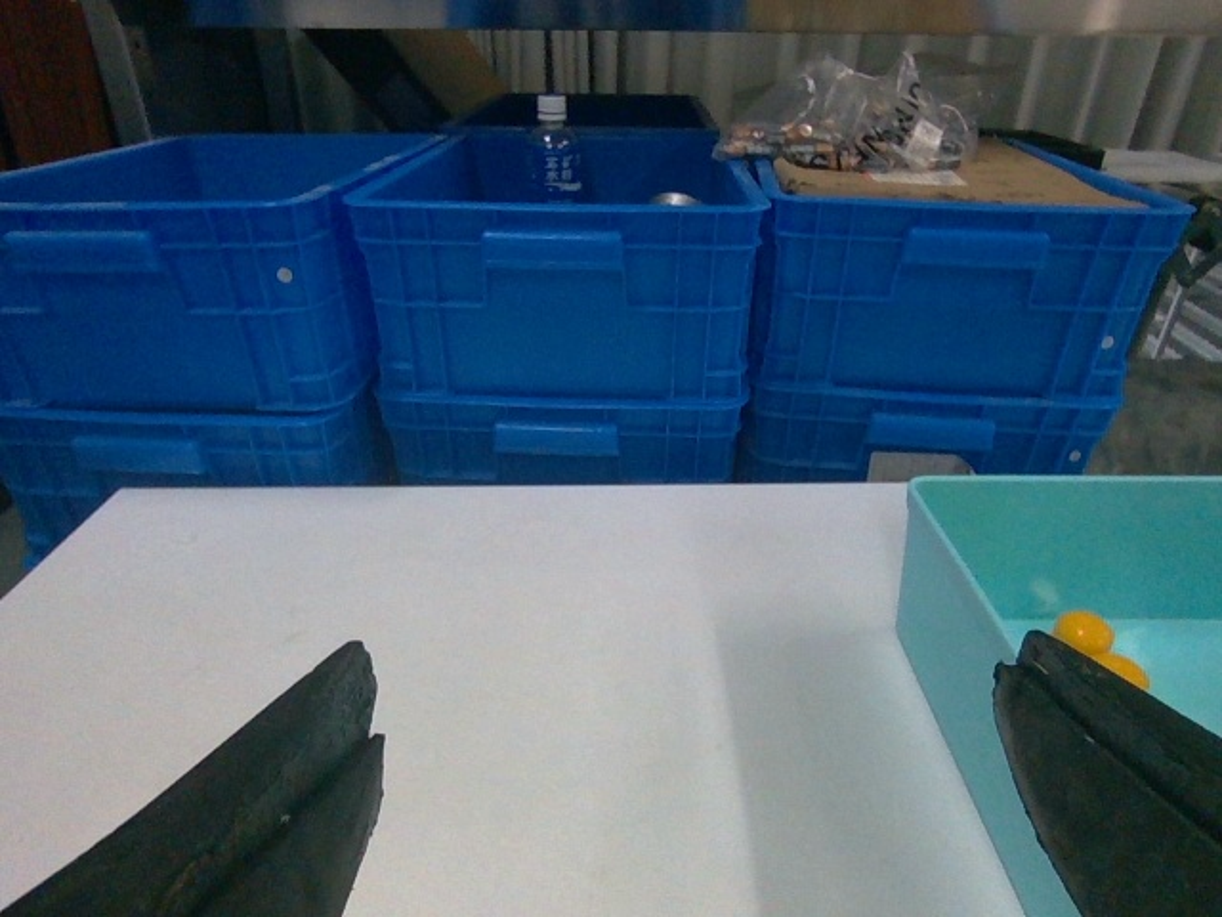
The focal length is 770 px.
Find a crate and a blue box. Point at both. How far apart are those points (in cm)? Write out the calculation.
Crate: pixel (613, 297), depth ≈ 59.4 cm
Blue box: pixel (951, 297), depth ≈ 61.9 cm
Difference in the image plane ≈ 27.1 cm
Depth difference = 61.9 - 59.4 = 2.5 cm
Total distance = √(difference in the image plane² + depth difference²) = √(27.1² + 2.5²) = 27.2 cm
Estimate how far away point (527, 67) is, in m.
1.878
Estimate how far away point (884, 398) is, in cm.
66.3
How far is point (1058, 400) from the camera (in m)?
0.654
